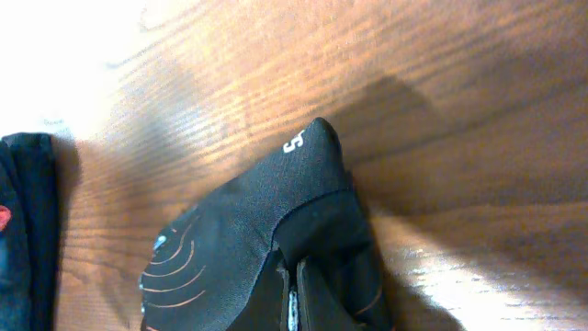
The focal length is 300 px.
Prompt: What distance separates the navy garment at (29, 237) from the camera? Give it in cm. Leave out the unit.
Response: 33.6

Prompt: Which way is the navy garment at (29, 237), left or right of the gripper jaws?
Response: left

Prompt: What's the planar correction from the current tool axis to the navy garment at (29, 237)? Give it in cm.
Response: left by 29.9, down by 14.4

